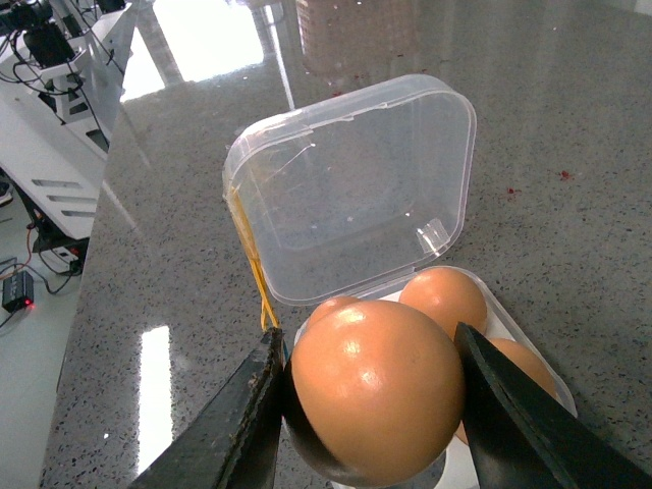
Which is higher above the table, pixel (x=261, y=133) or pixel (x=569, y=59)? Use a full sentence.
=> The one that's higher is pixel (x=261, y=133).
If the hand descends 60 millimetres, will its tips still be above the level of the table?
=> Yes
